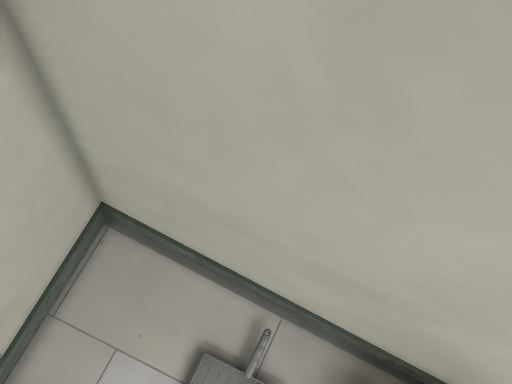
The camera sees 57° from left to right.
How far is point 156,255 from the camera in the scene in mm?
1275

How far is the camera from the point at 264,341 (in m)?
1.210

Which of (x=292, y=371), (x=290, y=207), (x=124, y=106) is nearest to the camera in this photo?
(x=124, y=106)

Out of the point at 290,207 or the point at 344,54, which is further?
the point at 290,207

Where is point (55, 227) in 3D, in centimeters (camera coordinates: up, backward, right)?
(-7.1, -93.6, -39.9)

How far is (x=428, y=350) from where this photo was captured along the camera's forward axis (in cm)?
95.6

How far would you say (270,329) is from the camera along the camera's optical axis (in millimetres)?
1280

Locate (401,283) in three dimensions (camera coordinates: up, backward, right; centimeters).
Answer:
(-12.6, -64.6, 20.0)

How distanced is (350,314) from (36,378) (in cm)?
77.4

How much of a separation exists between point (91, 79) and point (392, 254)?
1.306ft

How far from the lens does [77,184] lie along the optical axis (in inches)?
36.60

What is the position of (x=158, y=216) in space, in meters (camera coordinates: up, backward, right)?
(-0.053, -1.010, -0.209)

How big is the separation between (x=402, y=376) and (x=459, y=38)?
4.147 ft

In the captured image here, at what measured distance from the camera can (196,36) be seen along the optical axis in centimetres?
34.7

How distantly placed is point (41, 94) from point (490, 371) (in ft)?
2.902

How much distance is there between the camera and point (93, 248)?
4.100 ft

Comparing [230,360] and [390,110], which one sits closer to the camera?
[390,110]

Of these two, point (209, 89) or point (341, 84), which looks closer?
point (341, 84)

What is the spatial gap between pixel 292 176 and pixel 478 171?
0.653 ft

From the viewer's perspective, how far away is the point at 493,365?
0.817 metres

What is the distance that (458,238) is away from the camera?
1.456ft

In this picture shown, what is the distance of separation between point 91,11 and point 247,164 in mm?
219

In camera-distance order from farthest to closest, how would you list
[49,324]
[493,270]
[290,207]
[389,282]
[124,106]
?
1. [49,324]
2. [389,282]
3. [290,207]
4. [124,106]
5. [493,270]
